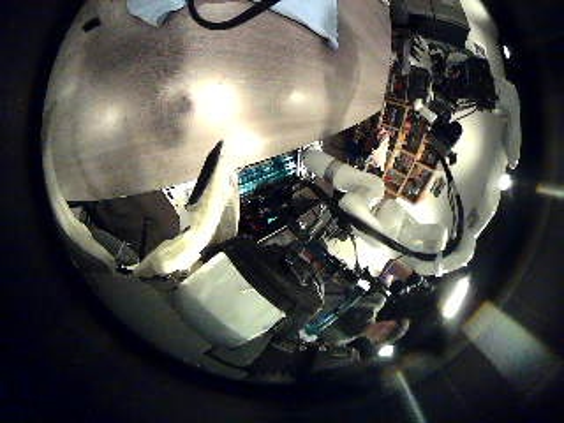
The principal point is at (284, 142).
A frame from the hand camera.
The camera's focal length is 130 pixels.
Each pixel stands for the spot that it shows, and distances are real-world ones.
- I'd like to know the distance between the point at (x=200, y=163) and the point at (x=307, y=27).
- 37.6 centimetres.
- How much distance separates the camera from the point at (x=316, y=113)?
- 36.7 centimetres.
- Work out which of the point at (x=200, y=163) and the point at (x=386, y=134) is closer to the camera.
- The point at (x=200, y=163).
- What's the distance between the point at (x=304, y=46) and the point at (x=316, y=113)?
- 17.9 centimetres.
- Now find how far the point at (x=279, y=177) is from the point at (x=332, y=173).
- 20.3 centimetres.
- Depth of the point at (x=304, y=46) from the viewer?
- 26.3 centimetres.
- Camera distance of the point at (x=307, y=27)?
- 24.4 centimetres.
